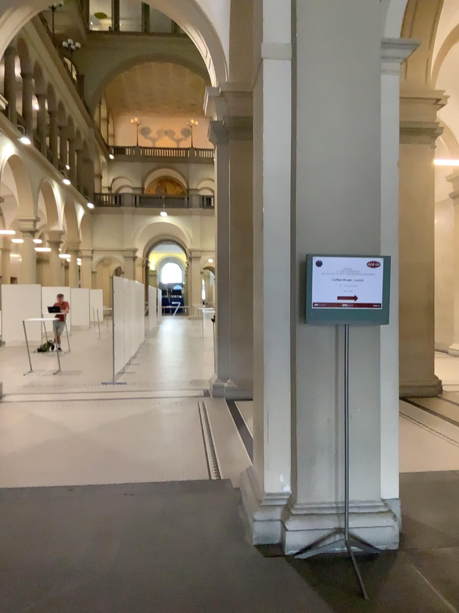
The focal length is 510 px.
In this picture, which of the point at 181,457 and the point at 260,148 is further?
the point at 181,457

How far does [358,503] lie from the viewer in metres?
3.24

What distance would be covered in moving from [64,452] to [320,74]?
379 centimetres

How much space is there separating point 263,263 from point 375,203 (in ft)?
2.71

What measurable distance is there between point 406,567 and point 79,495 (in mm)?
2412

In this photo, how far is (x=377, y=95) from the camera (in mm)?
3320

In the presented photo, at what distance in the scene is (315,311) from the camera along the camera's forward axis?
298cm

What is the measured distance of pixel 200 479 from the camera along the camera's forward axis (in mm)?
4316

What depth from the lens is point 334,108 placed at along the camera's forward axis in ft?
10.6

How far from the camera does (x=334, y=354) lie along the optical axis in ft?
10.4

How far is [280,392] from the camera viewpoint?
331 cm

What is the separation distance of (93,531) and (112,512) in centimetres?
30

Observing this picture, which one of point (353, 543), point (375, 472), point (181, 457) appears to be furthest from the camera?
point (181, 457)

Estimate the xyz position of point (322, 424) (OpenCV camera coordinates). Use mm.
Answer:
(592, 778, 3217)

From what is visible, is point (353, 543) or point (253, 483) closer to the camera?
point (353, 543)

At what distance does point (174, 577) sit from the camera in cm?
286

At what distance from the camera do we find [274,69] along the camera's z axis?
3.33 metres

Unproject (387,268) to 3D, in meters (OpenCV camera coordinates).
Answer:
(0.95, -0.19, 3.08)

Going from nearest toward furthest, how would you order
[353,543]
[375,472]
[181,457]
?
[353,543], [375,472], [181,457]

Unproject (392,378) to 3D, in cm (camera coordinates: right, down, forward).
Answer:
(109, 52, 342)

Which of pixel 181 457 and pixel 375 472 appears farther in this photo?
pixel 181 457

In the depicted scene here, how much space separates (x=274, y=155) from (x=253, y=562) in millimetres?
2498

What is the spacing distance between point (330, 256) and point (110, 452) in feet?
9.39
